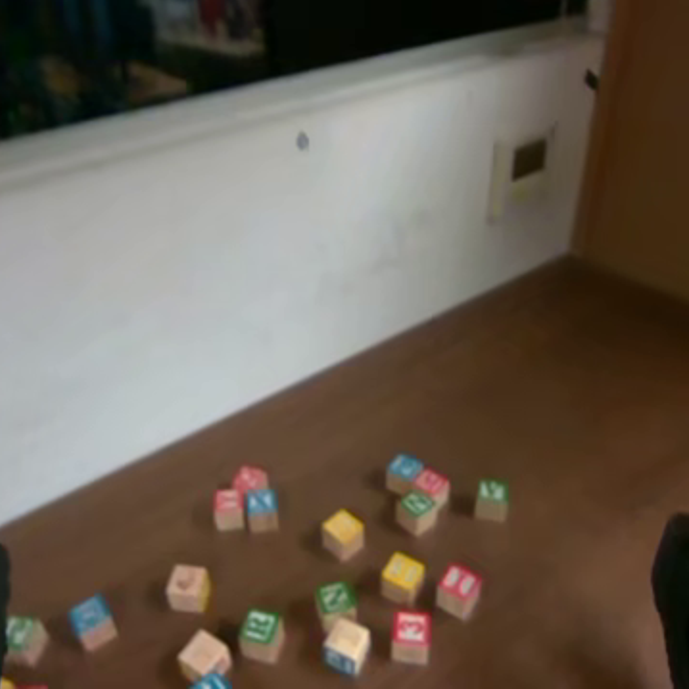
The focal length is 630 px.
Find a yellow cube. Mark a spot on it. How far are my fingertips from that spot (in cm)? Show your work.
Where the fingertips would meet: at (303, 565), depth ≈ 9.5 cm
Yellow cube: at (405, 570), depth ≈ 58.8 cm
Ahead = object depth - fingertip depth = 58.8 - 9.5 = 49.3 cm
Right of the fingertips ≈ 9.2 cm
Down from the fingertips ≈ 18.0 cm
Straight-line distance = √(ahead² + right² + down²) = √(49.3² + 9.2² + 18.0²) = 53.3 cm
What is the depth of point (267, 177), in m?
0.705
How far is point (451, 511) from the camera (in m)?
0.680
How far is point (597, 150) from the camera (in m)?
1.037
